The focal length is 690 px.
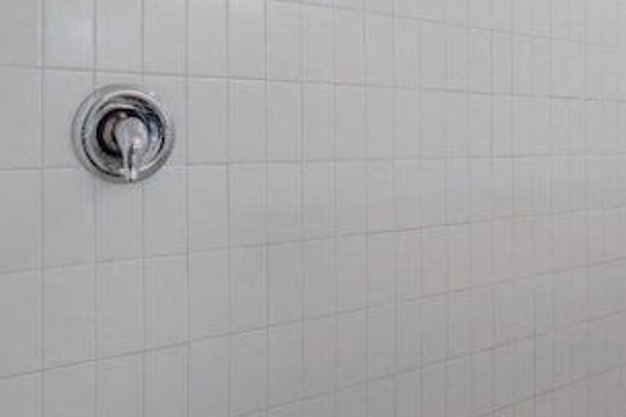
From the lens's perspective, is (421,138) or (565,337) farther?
(565,337)

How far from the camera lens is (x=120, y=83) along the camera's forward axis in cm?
112

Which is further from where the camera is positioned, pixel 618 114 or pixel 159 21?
pixel 618 114

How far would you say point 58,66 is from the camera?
1078 millimetres

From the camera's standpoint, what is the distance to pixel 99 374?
1168mm

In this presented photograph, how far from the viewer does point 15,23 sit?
3.41ft

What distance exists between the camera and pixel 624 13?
184 centimetres

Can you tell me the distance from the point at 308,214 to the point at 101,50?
1.59ft

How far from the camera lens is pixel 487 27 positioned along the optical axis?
5.13ft

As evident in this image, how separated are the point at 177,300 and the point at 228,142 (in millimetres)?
286

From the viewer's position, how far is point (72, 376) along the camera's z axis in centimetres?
115

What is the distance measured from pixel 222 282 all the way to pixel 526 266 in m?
0.81

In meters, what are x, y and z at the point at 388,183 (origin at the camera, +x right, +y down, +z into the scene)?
(0.16, -0.05, 1.44)

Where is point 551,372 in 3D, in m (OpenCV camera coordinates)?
(0.61, 0.41, 1.77)

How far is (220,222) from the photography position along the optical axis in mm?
1247

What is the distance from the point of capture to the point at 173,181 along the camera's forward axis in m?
1.19

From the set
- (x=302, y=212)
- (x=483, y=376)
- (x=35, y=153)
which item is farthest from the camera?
(x=483, y=376)

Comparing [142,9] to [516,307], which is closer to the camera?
[142,9]

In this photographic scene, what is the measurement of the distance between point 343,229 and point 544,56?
0.73 m

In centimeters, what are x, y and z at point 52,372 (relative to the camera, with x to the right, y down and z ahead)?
(-40, 25, 113)

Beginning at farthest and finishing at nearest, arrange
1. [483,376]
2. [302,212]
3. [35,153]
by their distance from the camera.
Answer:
[483,376], [302,212], [35,153]

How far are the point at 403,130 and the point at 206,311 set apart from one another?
55 cm

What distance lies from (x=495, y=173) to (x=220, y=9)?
0.77m
